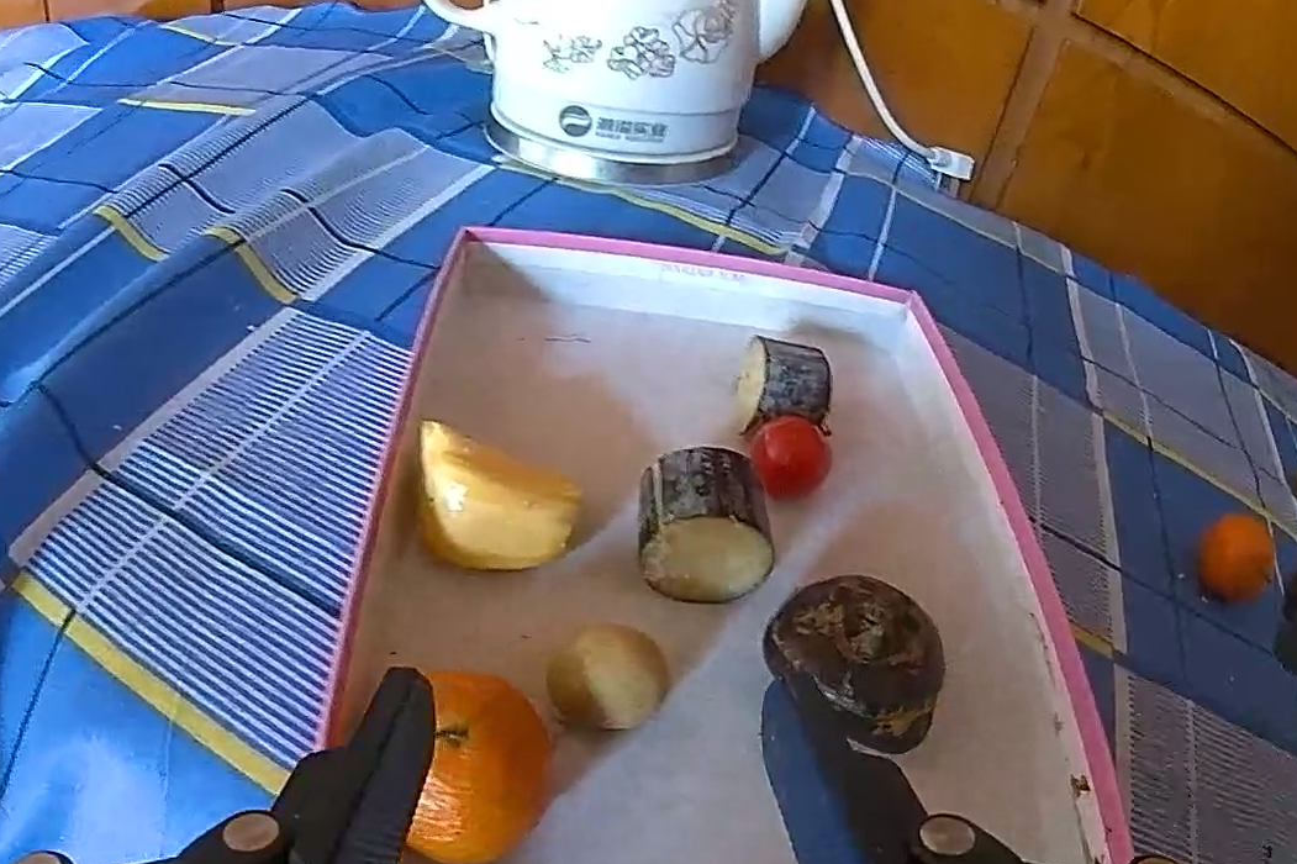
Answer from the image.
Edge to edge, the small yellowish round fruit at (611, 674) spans 0.028 m.
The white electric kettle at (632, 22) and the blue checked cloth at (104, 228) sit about 0.274 m from each other.
